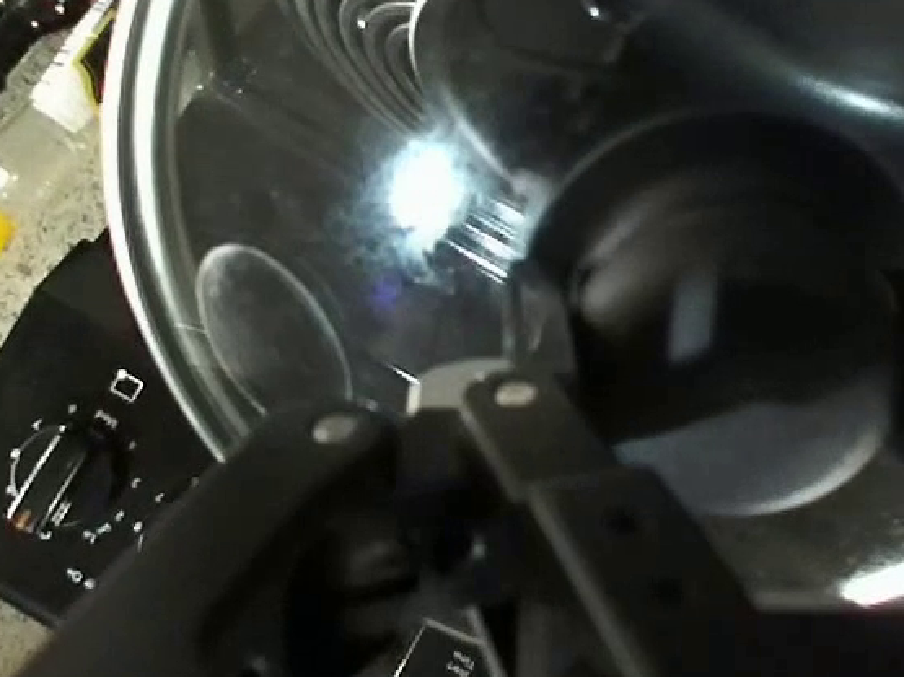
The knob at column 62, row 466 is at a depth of 0.61 m.
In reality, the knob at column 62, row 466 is 0.06 m wide.
